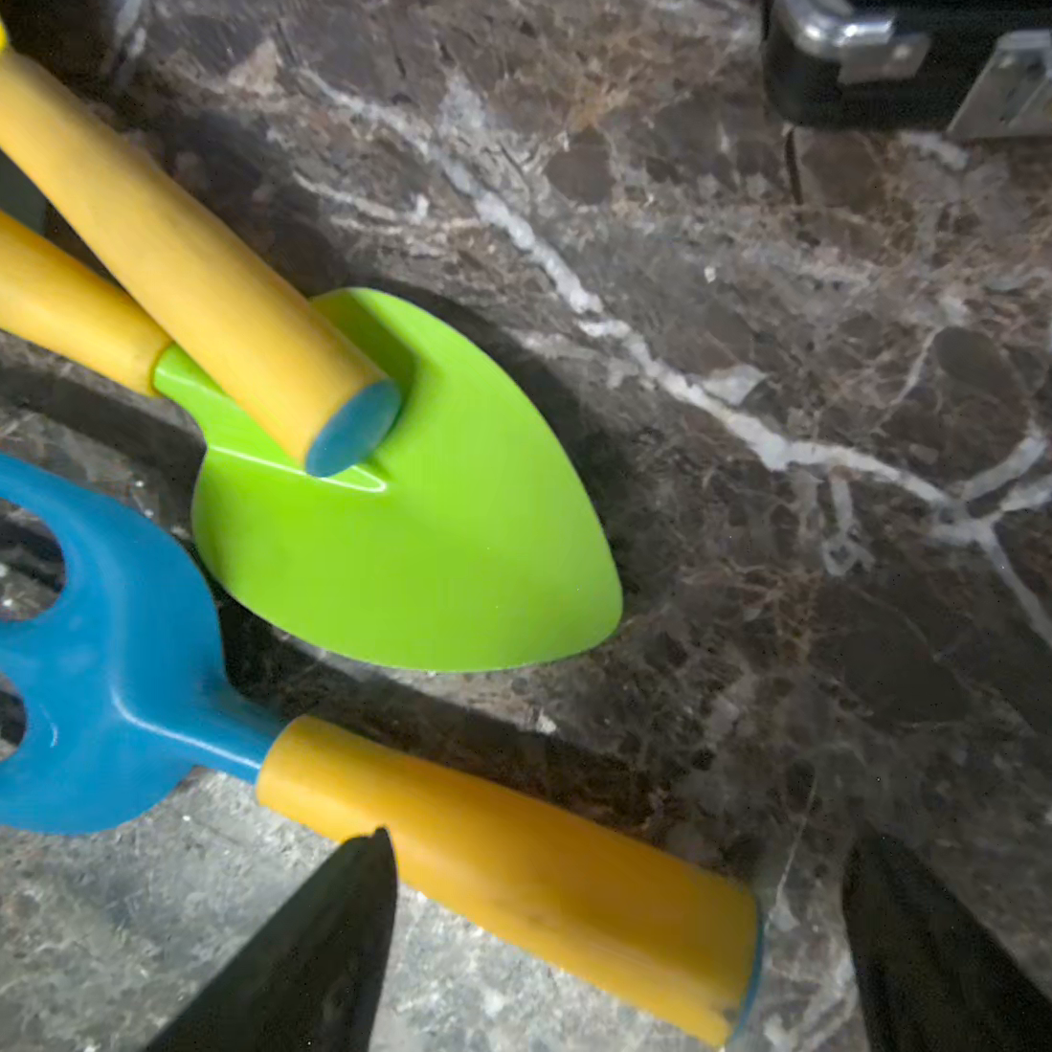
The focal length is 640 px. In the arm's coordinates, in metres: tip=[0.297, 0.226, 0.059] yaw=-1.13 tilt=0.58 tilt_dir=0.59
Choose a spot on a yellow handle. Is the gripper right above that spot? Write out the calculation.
Yellow handle: at (55, 312)
Where the gripper would land: (636, 763)
Gap right in the picture ≈ -0.123 m
Gap up in the picture ≈ 0.090 m
Picture right, in the arm's axes = (cos(yaw), sin(yaw)) = (cos(-1.13), sin(-1.13)) = (0.427, -0.904)
Picture up, in the arm's axes = (-sin(yaw), cos(yaw)) = (0.904, 0.427)
Move = gap right × picture right + gap up × picture up = -0.123 × (0.427, -0.904) + 0.090 × (0.904, 0.427) = (0.029, 0.150) m
Goal = tip + move = (0.297, 0.226) + (0.029, 0.150) = (0.326, 0.376) m
Length of the move = √(0.029² + 0.150²) = 0.153 m
Lined up (within 0.02 m)? 0.153 ≥ 0.02, so no
